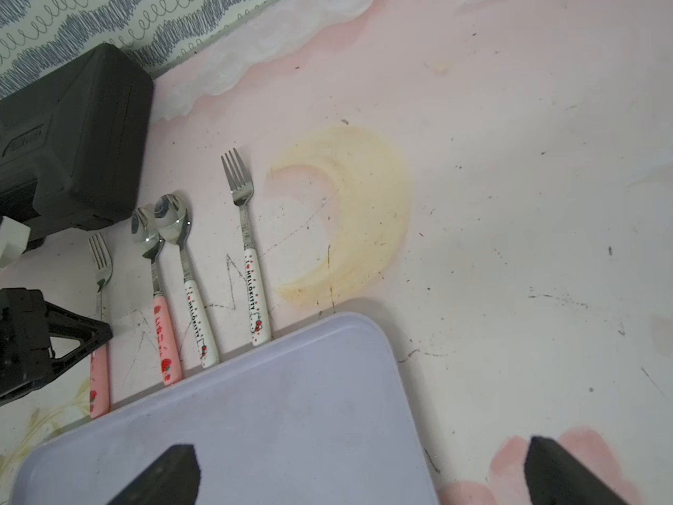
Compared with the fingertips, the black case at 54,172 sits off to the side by 30.8 cm left.
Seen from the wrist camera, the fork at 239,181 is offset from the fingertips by 11.9 cm left.
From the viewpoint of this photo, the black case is 36.0 cm away.
